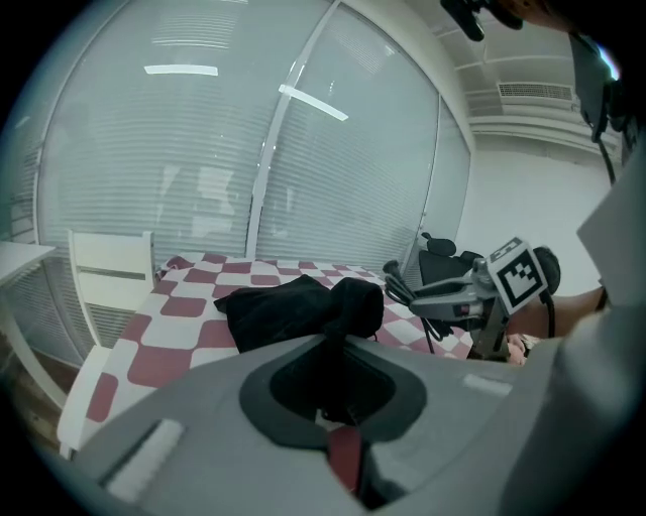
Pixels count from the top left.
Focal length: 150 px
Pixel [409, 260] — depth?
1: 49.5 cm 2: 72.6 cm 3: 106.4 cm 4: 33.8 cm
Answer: 3: 106.4 cm
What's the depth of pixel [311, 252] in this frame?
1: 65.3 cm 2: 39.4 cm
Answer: 1: 65.3 cm
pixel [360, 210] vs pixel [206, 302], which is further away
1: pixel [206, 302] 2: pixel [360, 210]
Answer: 2: pixel [360, 210]
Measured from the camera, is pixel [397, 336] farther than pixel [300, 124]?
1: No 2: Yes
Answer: 1: No
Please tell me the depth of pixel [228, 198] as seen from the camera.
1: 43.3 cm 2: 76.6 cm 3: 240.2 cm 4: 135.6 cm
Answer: 1: 43.3 cm
